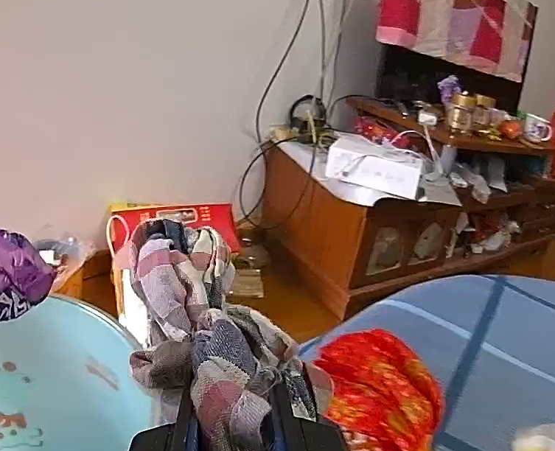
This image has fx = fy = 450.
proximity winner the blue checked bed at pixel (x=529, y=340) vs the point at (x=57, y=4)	The blue checked bed at pixel (x=529, y=340)
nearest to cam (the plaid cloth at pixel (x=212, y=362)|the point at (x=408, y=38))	The plaid cloth at pixel (x=212, y=362)
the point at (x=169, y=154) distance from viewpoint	1.3 m
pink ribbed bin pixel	Not in view
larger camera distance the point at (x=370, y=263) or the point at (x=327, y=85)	The point at (x=327, y=85)
